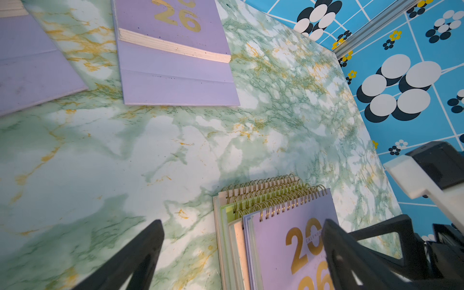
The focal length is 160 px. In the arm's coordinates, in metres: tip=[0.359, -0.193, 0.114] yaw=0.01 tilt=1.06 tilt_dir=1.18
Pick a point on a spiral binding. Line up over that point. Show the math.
Spiral binding: pixel (255, 185)
Where the gripper would land: (185, 225)
Gap right in the image ≈ 0.083 m
Gap up in the image ≈ 0.044 m
Image right, in the arm's axes = (cos(yaw), sin(yaw)) = (cos(0.01), sin(0.01)) = (1.000, 0.010)
Image up, in the arm's axes = (-sin(yaw), cos(yaw)) = (-0.010, 1.000)
Move = gap right × image right + gap up × image up = 0.083 × (1.000, 0.010) + 0.044 × (-0.010, 1.000) = (0.083, 0.045) m
New position = tip + move = (0.359, -0.193) + (0.083, 0.045) = (0.442, -0.148) m
Distance to move = √(0.083² + 0.045²) = 0.094 m
Lined up to begin with (within 0.02 m)? 0.094 ≥ 0.02, so no
